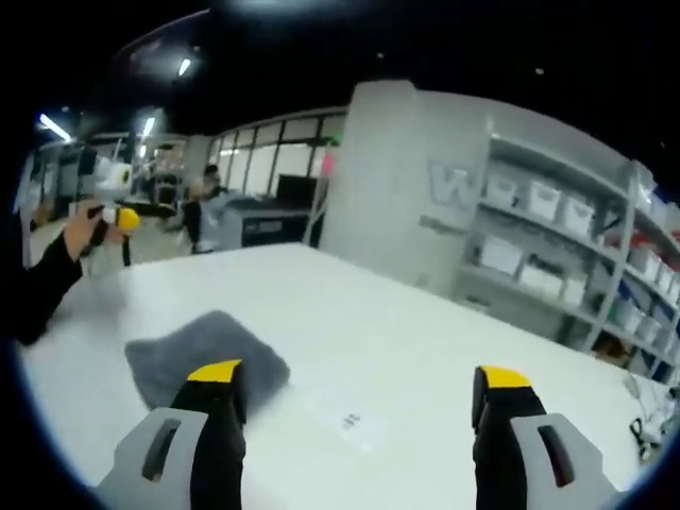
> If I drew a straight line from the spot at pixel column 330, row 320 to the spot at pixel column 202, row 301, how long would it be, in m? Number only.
0.298
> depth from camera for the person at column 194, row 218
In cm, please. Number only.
228.2
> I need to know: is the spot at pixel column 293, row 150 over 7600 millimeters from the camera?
No
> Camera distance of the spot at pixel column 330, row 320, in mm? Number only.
486
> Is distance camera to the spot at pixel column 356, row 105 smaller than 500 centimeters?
Yes
